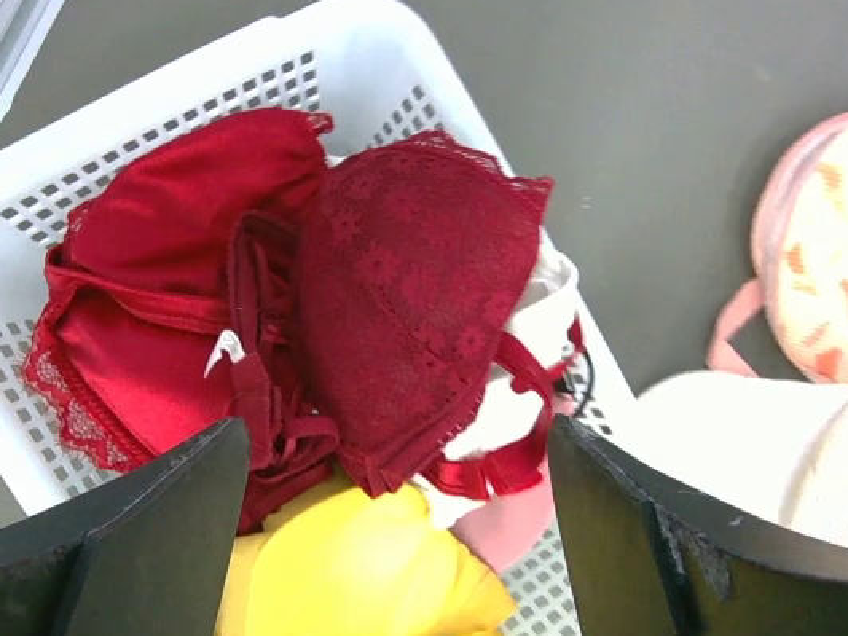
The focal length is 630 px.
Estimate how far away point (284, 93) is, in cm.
31.4
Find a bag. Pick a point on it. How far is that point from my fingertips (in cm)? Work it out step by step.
Where the fingertips would meet: pixel (394, 433), depth ≈ 14.9 cm
Bag: pixel (823, 215), depth ≈ 41.1 cm
Forward = object depth - fingertip depth = 41.1 - 14.9 = 26.2 cm
Right of the fingertips ≈ 28.7 cm
Down from the fingertips ≈ -11.1 cm
Distance = sqrt(forward^2 + right^2 + down^2) = sqrt(26.2^2 + 28.7^2 + (-11.1)^2) = 40.4 cm
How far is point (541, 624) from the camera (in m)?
0.341
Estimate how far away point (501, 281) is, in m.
0.244
